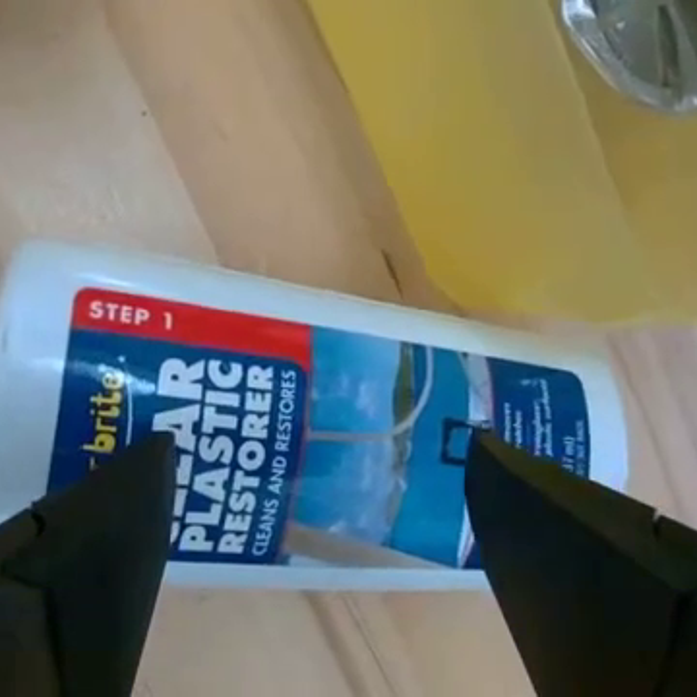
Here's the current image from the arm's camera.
Estimate how far from the lens the small white bottle at 225,438 is. Reply in plain English.
Around 118 mm.
What direction, left or right, puts the gripper in line with the small white bottle at 225,438? Reply in plain English.
Pretty sure it's left.
